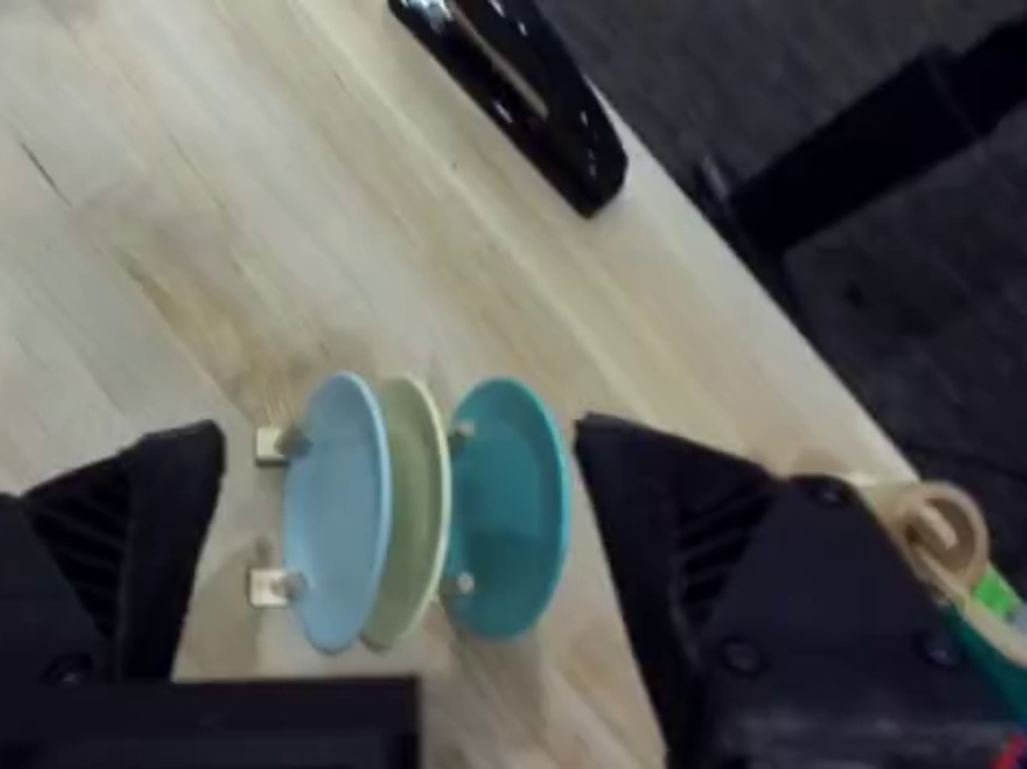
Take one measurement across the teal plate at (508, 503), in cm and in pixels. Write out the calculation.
Physical span ≈ 11.0 cm
Opposite edges: (503, 639), (514, 379)
Span in the image = sqrt((514 - 503)^2 + (639 - 379)^2) = 260 px
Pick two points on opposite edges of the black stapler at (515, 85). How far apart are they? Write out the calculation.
Physical span ≈ 6.0 cm
Opposite edges: (485, 113), (562, 42)
Span in the image = sqrt((562 - 485)^2 + (113 - 42)^2) = 105 px
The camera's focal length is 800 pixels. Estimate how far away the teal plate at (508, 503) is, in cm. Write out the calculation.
Distance = focal length * physical span / span in the image = 800 * 11.0 / 260 = 33.8 cm
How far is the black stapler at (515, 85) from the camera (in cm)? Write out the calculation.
Distance = focal length * physical span / span in the image = 800 * 6.0 / 105 = 45.7 cm
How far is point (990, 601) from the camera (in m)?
0.492
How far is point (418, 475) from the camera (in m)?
0.326
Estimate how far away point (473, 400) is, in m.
0.372
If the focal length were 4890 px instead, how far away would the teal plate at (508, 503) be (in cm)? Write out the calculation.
Distance = focal length * physical span / span in the image = 4890 * 11.0 / 260 = 206.9 cm
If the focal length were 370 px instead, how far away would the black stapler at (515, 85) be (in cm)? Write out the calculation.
Distance = focal length * physical span / span in the image = 370 * 6.0 / 105 = 21.1 cm
